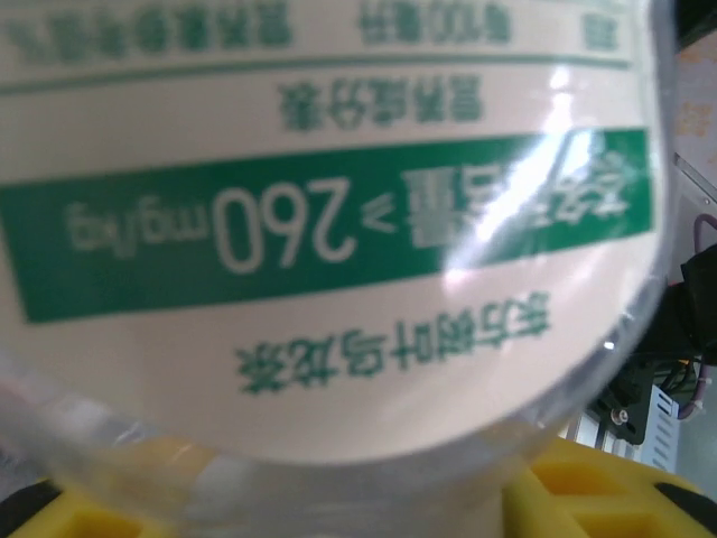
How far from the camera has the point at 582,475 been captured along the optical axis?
0.068 m

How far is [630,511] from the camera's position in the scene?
5.7 cm

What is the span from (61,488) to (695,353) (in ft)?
1.400

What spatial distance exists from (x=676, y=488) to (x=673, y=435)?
43.7 cm

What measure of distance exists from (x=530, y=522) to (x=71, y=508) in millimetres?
59

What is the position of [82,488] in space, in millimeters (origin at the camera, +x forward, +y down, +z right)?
(62, 31, -39)

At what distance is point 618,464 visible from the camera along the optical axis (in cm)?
6.8

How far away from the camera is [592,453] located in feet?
0.234

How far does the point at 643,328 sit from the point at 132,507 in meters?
0.425

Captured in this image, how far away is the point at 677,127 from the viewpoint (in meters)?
0.537

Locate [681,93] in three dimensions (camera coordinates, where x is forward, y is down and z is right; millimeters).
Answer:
(509, -205, 383)

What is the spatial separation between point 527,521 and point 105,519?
0.055 meters

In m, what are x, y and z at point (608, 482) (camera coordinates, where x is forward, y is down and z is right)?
(0.063, 0.031, 0.037)

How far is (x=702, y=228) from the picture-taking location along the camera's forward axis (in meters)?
0.547

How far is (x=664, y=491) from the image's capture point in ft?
0.199

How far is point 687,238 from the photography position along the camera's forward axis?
525 mm

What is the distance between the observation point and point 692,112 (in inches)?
20.41

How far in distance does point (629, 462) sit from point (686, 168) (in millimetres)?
633
